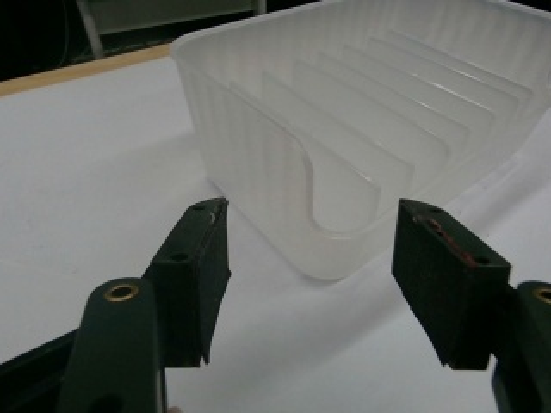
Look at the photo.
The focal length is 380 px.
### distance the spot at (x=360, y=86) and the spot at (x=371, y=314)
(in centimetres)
15.9 centimetres

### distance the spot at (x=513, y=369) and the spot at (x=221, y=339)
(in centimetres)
14.3 centimetres

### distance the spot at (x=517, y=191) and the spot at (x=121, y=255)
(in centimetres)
27.0 centimetres

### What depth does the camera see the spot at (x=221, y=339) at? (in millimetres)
185 millimetres

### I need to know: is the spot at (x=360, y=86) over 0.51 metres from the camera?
No

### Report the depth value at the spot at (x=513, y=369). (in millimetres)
65 millimetres

